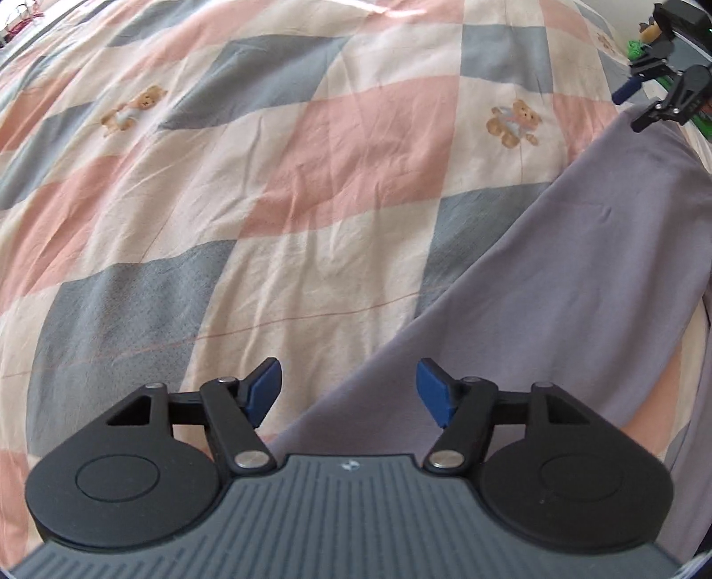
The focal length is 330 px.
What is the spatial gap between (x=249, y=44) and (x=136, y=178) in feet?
0.608

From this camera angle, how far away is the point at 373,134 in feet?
0.751

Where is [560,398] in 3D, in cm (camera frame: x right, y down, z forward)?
(6.0, 3.2, 7.8)

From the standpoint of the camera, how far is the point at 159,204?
0.662ft

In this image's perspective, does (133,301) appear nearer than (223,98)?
Yes

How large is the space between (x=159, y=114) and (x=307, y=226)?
184 mm

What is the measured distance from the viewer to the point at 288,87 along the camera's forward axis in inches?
9.84

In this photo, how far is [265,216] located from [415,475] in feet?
0.606

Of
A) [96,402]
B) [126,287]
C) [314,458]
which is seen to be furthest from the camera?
[126,287]

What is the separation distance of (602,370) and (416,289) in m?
0.134

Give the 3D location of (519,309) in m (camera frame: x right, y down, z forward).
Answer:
(0.106, 0.015, 0.192)

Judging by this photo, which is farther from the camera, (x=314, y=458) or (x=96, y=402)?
(x=96, y=402)

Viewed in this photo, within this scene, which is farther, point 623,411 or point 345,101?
point 345,101

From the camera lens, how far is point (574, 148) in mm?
249

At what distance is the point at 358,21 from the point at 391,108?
0.593 feet

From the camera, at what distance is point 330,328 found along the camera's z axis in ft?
0.615

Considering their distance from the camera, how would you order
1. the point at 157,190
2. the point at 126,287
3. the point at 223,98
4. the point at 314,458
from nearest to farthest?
the point at 314,458 → the point at 126,287 → the point at 157,190 → the point at 223,98

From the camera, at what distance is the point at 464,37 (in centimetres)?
28.8

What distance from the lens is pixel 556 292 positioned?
192mm

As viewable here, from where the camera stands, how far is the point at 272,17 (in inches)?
11.34

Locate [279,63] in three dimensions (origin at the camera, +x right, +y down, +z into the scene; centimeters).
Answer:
(-6.8, -21.2, 26.2)

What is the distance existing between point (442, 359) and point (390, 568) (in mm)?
154

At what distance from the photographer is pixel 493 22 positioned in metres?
0.300
